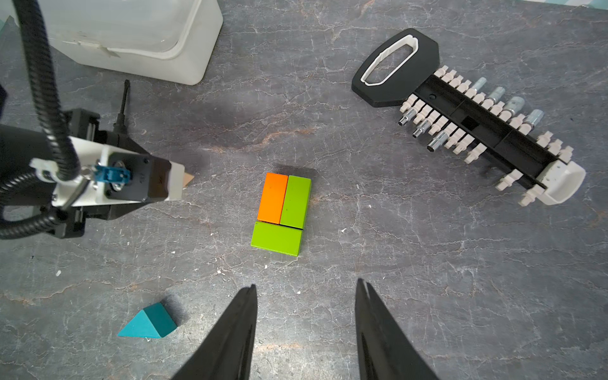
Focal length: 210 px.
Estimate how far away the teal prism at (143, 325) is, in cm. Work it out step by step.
Actual size ≈ 3.3 cm
Edge pixels: (136, 314), (152, 337)
Apparent size = √((152 - 136)² + (337 - 314)²) = 28 px
Distance from the camera = focal length · actual size / apparent size = 210 · 3.3 / 28 = 24.8 cm
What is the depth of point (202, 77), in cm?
35.5
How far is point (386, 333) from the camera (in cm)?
6.9
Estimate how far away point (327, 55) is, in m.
0.355
